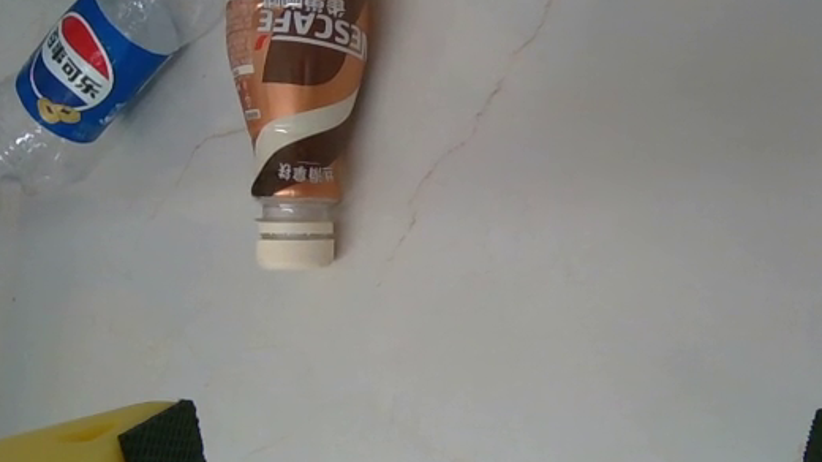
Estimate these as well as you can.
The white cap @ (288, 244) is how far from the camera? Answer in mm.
255 mm
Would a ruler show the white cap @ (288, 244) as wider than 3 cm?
No
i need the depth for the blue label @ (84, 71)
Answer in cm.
32.4 cm
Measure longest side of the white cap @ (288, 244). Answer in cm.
3.1 cm
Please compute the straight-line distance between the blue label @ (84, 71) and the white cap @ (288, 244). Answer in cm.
17.2 cm
